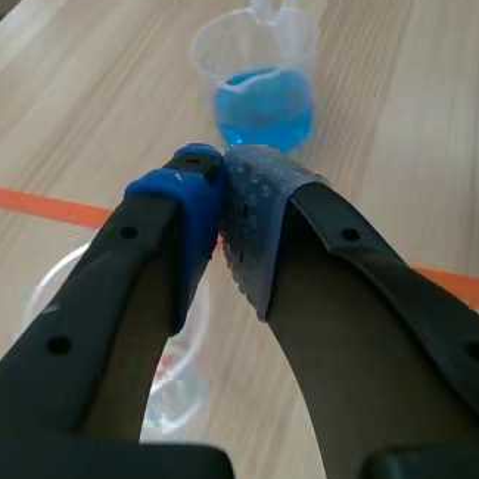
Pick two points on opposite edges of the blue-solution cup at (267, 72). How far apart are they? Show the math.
Physical size ≈ 7.9 cm
Endpoints: (199, 72), (314, 72)
Apparent size = 314 - 199 = 115 px
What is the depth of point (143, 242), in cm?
7.0
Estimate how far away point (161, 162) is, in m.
0.47
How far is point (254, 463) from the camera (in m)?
0.29
